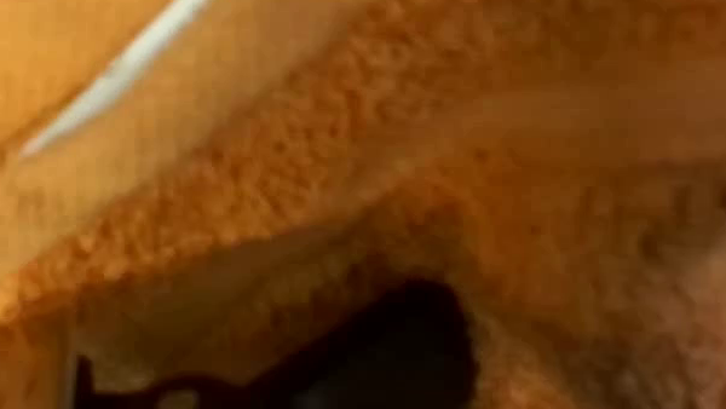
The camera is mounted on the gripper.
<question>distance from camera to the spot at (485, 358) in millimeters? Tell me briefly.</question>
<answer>The spot at (485, 358) lies at roughly 131 mm from the camera.</answer>
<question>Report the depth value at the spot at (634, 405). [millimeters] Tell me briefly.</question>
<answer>Measured from the camera, the spot at (634, 405) is 125 mm away.</answer>
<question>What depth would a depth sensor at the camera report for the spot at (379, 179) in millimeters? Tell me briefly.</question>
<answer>The range from the camera to the spot at (379, 179) is 123 mm.</answer>
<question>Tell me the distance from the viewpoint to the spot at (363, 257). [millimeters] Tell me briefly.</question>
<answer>Measured from the camera, the spot at (363, 257) is 132 mm away.</answer>
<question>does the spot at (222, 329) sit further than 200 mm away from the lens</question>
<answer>No.</answer>
